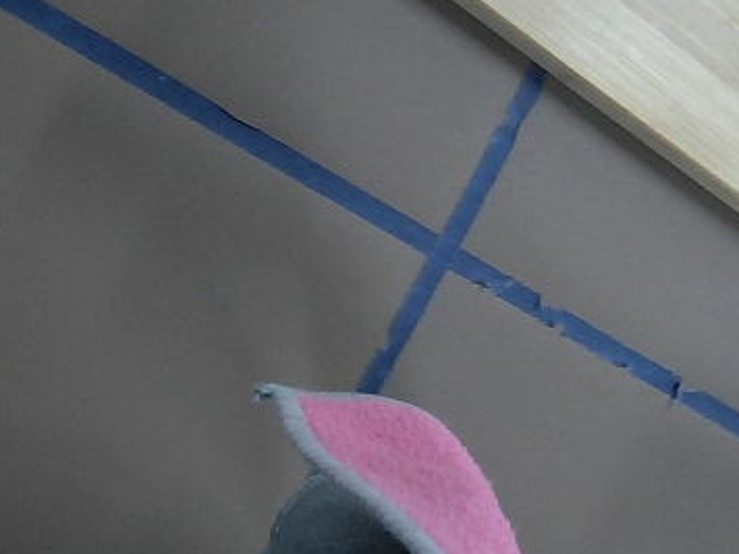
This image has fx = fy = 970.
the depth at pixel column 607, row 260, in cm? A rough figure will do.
41 cm
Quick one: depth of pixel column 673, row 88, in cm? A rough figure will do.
40 cm
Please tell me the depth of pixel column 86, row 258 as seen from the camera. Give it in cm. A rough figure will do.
37 cm
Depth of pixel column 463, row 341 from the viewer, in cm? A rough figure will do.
40 cm
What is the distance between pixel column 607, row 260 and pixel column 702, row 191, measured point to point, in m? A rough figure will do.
0.05 m
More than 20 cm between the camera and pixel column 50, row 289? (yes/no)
yes
